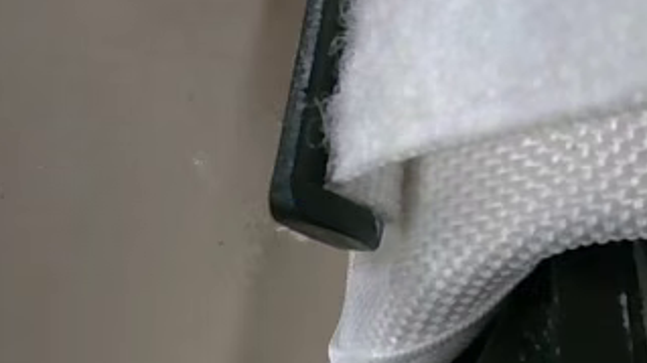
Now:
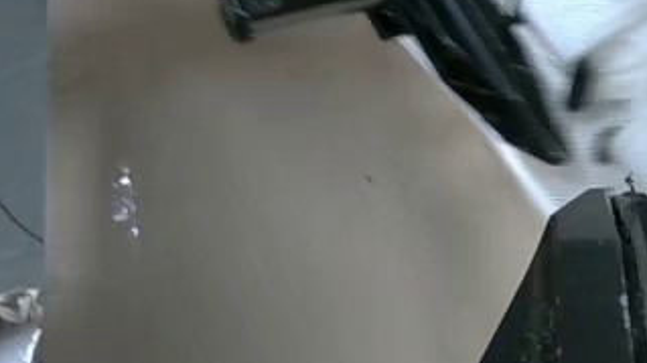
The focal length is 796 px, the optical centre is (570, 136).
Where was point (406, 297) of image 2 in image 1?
[133, 181]
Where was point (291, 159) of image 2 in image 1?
out of view
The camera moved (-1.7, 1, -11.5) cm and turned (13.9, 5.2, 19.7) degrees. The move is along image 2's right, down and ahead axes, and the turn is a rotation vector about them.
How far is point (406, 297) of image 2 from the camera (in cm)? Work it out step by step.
Same point in image 1: (133, 181)
Lens distortion: small
Corrected for the turn = (133, 181) rotated by (-13.9, -5.2, -19.7) degrees = (82, 568)
Parallax in x = 82 - 406 = -324 px
Pixels from centre = 82 - 570 = -488 px
Depth = (focal length · move right - pixels from centre · move ahead) / parallax = (796 · (-1.7) - (-488) · (-11.5)) / (-324) = (-1353.2 - 5612) / (-324) = -6965.2 / (-324) = 21.5 cm
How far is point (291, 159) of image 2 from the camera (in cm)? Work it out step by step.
Same point in image 1: out of view, so can't triangulate
Estimated depth ≈ 25.0 cm
